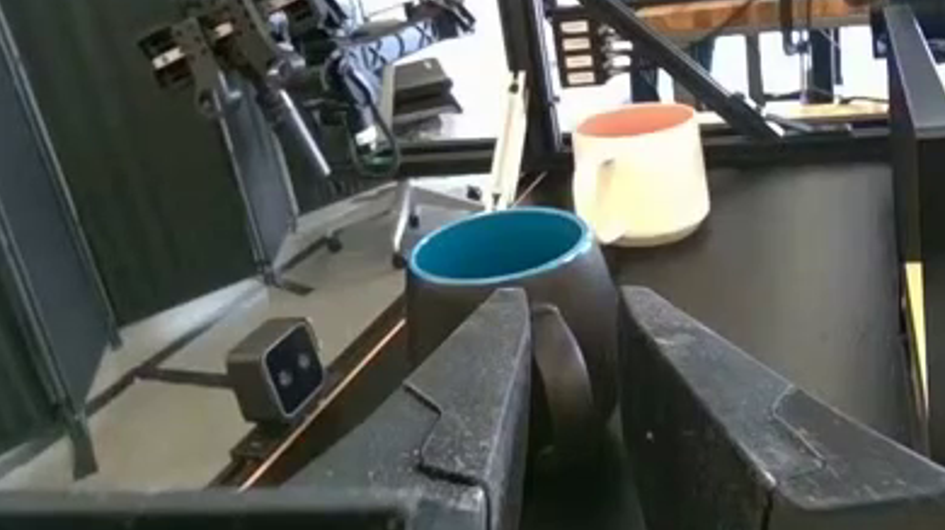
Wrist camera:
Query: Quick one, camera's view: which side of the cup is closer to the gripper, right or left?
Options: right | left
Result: left
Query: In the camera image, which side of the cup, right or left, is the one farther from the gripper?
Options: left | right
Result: right
